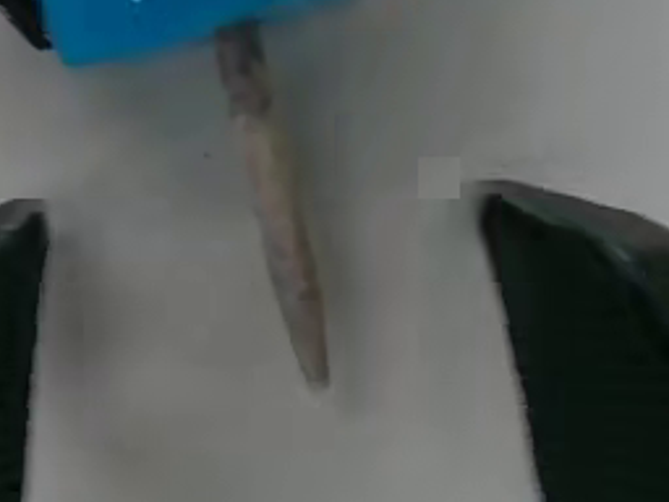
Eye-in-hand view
The camera sees the spot at (544, 265) at a depth of 10cm.
The camera sees the spot at (427, 437) at a depth of 11cm.
The camera sees the spot at (142, 403) at a depth of 11cm.
The camera sees the spot at (346, 35) at a depth of 11cm.
The camera sees the spot at (322, 244) at a depth of 11cm.
